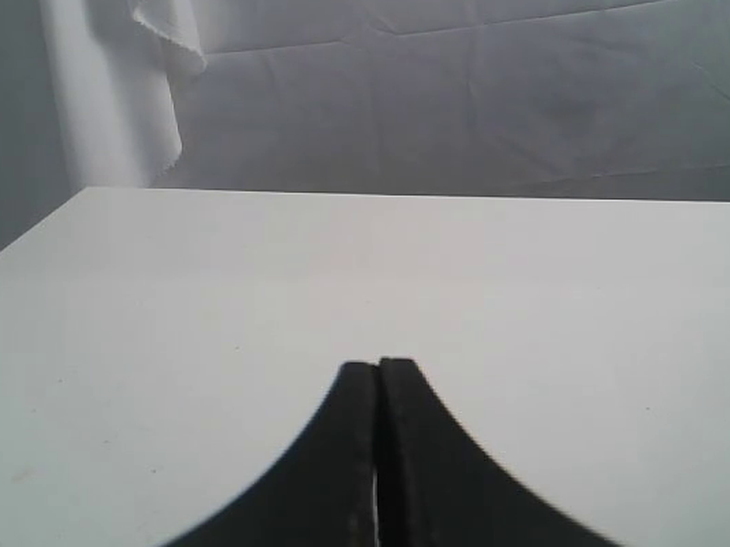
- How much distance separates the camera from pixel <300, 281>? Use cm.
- 53.8 centimeters
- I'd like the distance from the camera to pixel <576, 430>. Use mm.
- 381 millimeters
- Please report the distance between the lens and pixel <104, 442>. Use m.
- 0.393 meters
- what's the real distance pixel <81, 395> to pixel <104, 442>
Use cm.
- 5.0 centimeters
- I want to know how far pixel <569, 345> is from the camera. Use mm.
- 447 millimeters
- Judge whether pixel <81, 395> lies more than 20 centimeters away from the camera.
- Yes
